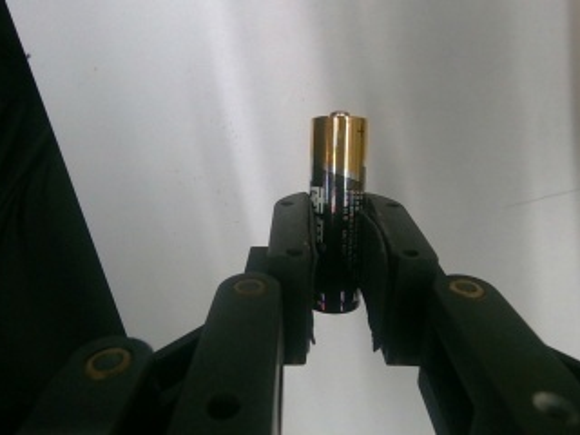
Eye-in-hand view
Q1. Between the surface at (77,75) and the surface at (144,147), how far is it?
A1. Close to 4.4 centimeters.

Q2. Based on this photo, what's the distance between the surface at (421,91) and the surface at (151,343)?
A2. It comes to 19.2 centimeters.

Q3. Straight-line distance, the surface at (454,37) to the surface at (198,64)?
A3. Estimated: 12.1 centimeters.

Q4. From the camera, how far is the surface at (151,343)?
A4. Close to 21.7 centimeters.

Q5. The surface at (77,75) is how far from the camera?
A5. I'd say 18.7 centimeters.

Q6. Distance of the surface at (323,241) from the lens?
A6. Its depth is about 10.3 centimeters.

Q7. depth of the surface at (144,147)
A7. Maybe 19.4 centimeters.

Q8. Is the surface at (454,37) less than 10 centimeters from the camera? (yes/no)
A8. no

